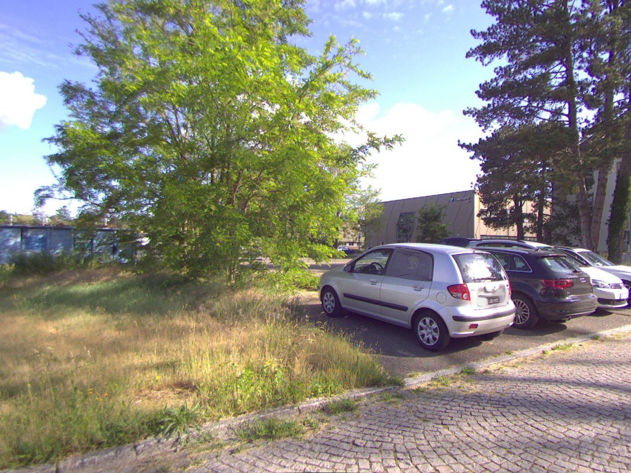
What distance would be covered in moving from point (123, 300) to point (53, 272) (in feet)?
17.5

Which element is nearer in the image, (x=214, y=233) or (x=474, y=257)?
(x=474, y=257)

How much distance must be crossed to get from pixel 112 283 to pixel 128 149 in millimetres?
3114

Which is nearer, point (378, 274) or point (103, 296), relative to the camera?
point (378, 274)

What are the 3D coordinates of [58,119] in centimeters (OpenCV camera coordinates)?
(-482, -211, 741)

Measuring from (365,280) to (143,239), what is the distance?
6.86 m

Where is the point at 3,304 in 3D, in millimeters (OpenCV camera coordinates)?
(-5957, 1260, 7530)

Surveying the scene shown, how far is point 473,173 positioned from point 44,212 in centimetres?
2619

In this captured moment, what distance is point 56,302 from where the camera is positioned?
7705 millimetres

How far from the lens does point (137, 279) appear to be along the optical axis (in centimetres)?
957

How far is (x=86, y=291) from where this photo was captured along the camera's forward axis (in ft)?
29.4

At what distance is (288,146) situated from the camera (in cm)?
706

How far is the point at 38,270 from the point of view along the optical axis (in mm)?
12801

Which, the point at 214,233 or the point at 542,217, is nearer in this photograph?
the point at 214,233

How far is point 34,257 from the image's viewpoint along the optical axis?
13.0 meters

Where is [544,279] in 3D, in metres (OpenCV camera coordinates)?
(4.07, 0.74, 6.82)

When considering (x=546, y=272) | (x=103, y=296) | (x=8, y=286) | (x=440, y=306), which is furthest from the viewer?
(x=8, y=286)

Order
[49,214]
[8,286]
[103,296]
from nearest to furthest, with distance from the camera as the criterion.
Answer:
[103,296] < [8,286] < [49,214]

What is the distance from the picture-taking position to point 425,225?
52.6 metres

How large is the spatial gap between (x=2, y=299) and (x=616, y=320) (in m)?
12.8

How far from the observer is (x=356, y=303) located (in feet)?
22.7

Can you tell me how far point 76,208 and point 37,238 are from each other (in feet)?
14.7

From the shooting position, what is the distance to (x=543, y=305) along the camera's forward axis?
22.4ft
